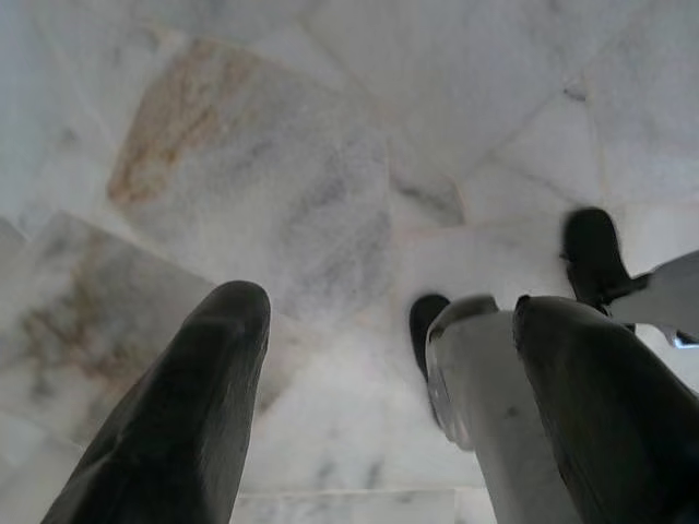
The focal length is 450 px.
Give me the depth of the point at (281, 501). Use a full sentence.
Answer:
In this image, the depth of the point at (281, 501) is roughly 65.2 cm.
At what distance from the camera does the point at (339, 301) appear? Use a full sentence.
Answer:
In this image, the depth of the point at (339, 301) is roughly 62.5 cm.
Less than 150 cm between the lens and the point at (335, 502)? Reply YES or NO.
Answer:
YES
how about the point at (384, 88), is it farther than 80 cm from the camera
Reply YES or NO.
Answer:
NO
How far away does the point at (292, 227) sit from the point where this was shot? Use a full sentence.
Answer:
Measured from the camera, the point at (292, 227) is 62.4 cm away.
